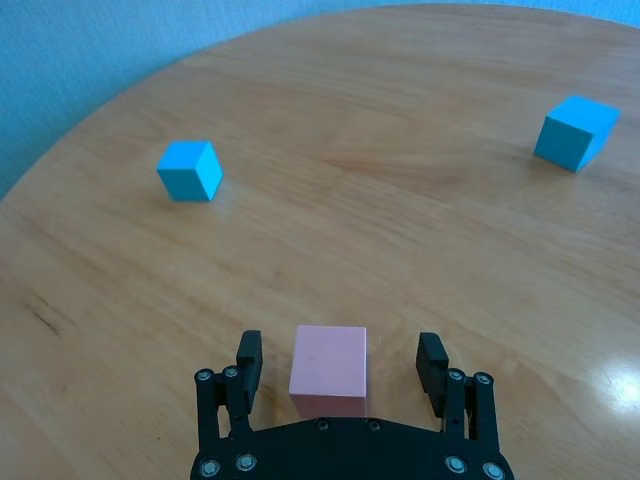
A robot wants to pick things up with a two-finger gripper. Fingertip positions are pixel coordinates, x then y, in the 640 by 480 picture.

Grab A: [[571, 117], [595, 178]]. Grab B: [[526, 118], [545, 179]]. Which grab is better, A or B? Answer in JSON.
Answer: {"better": "A", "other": "slips"}

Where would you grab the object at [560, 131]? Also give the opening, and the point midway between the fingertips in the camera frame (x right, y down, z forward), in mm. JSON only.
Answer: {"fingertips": [[508, 132], [624, 173]], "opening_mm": 73, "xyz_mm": [160, -60, 253]}

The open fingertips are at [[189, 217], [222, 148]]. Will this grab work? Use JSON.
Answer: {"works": true}

